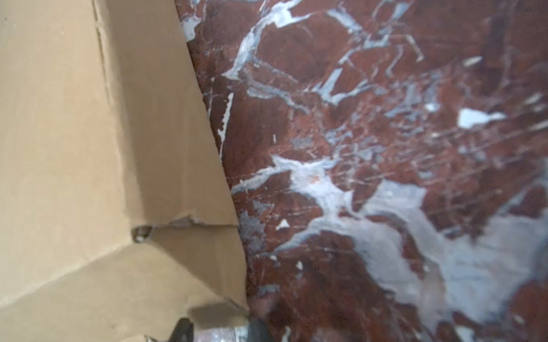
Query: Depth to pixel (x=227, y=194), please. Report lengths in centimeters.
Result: approx. 10.8 centimeters
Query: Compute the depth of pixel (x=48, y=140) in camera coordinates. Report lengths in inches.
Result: approx. 3.4 inches
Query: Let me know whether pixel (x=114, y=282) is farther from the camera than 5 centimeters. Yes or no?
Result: yes
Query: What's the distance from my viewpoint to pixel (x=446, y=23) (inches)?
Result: approx. 3.8 inches
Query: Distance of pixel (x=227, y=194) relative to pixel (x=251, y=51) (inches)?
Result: approx. 2.2 inches
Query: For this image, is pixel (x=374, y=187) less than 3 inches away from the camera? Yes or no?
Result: no
